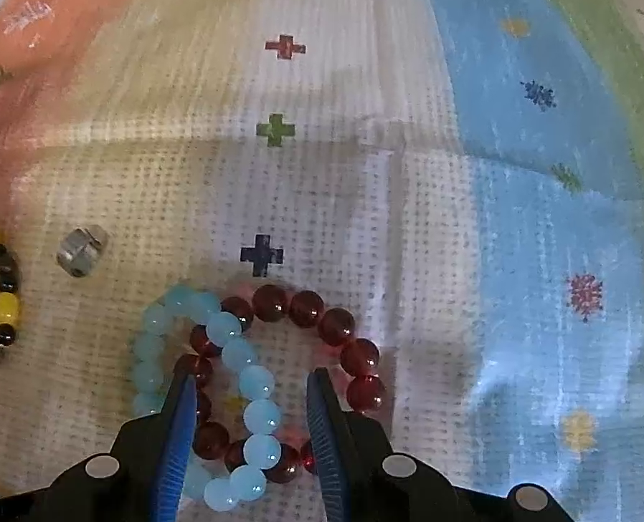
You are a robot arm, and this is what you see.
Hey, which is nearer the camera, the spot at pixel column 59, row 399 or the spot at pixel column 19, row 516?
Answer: Of the two, the spot at pixel column 59, row 399 and the spot at pixel column 19, row 516, the one nearest the camera is the spot at pixel column 19, row 516.
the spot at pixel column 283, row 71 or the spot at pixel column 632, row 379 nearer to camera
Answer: Comparing the spot at pixel column 283, row 71 and the spot at pixel column 632, row 379, the smaller distance from the camera belongs to the spot at pixel column 632, row 379.
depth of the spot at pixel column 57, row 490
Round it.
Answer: The spot at pixel column 57, row 490 appears at a camera distance of 6 cm.
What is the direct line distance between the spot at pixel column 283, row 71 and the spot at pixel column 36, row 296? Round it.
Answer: Going straight from the spot at pixel column 283, row 71 to the spot at pixel column 36, row 296 covers 15 cm.
